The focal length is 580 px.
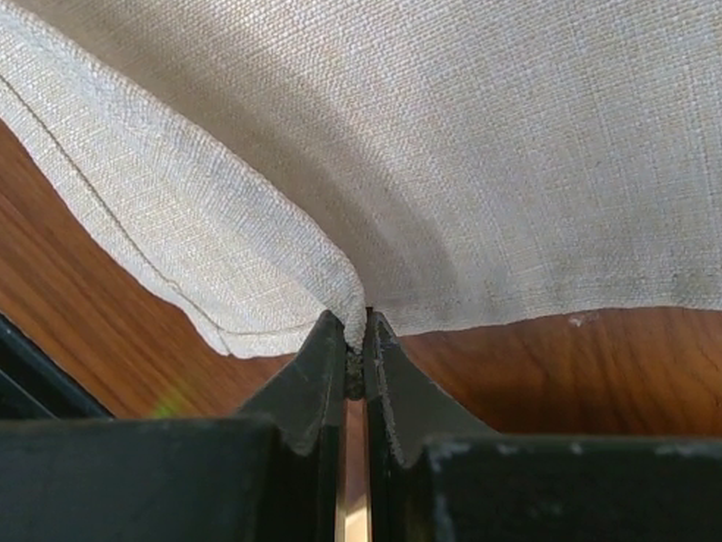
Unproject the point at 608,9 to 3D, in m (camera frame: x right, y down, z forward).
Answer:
(0.045, -0.047, 0.102)

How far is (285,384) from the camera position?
94mm

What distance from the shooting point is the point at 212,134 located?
5.56 inches

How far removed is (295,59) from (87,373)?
0.574 ft

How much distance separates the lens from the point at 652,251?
13.1 cm

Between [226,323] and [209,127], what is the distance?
67mm

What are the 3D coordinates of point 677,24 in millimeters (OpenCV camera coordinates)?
(57, -44, 101)

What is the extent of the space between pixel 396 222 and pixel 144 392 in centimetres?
14.7

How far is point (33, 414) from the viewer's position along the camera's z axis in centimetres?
24.6

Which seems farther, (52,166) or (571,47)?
(52,166)

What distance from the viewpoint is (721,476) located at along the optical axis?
0.03 metres

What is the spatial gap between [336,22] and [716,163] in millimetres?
82

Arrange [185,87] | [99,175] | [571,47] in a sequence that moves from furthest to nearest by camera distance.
[99,175], [185,87], [571,47]

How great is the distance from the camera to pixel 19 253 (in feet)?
0.64

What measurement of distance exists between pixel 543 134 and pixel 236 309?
0.10m

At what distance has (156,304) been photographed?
7.63 inches

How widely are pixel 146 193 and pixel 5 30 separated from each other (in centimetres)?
5.0

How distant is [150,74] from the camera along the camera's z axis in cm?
13.5

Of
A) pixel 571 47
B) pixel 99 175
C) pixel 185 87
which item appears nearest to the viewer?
pixel 571 47

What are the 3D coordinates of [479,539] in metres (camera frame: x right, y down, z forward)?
(0.006, 0.014, 0.031)

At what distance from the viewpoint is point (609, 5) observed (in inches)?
4.01
